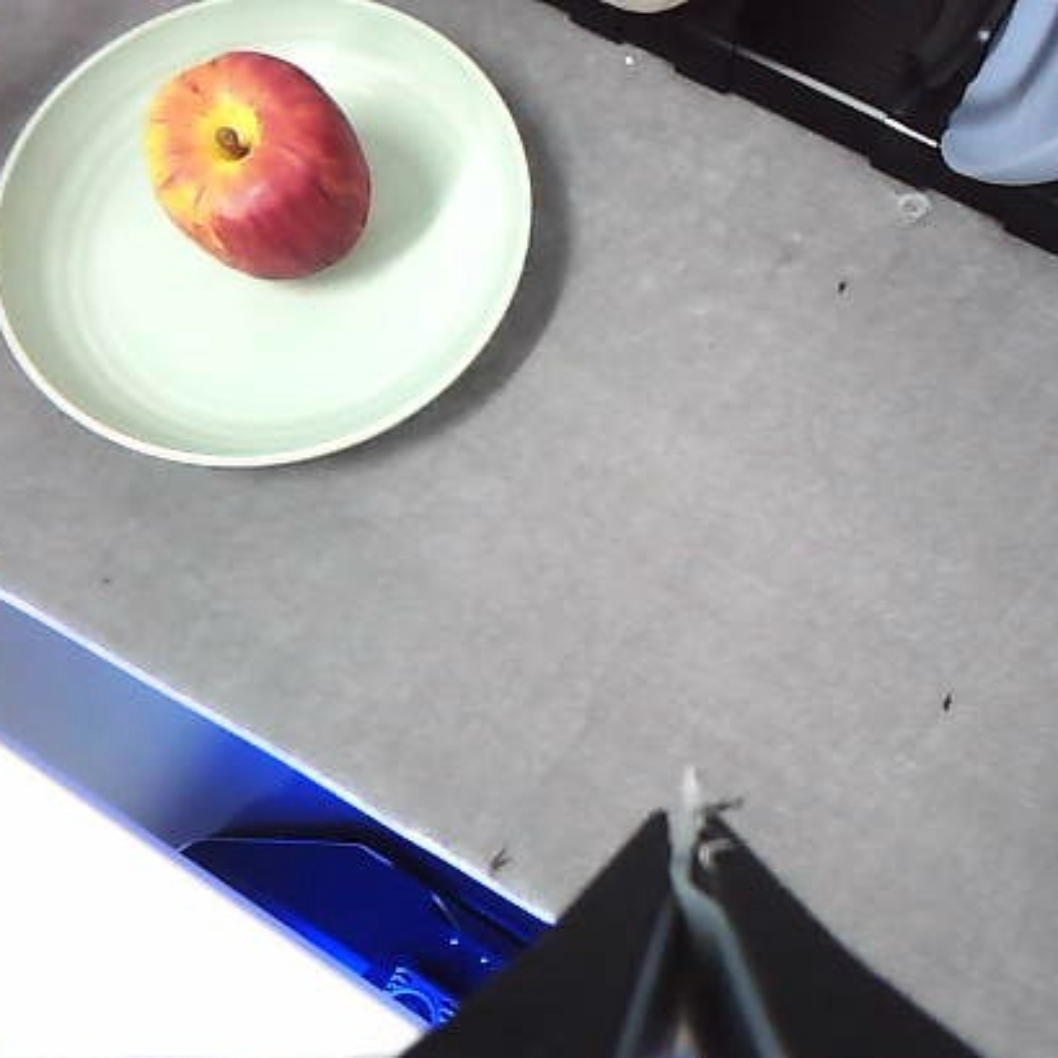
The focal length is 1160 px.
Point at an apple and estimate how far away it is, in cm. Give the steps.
Pixel: (262, 164)
Edges: (187, 236), (328, 95)
Apparent span = sqrt((328 - 187)**2 + (236 - 95)**2) = 199 px
Physical span ~ 6.7 cm
Distance = focal length * physical span / apparent span = 1160 * 6.7 / 199 = 39.1 cm
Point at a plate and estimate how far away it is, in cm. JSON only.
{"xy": [381, 259], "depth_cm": 44.7}
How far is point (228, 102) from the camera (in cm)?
38.8
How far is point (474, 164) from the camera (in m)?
0.450
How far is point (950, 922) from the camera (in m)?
0.386
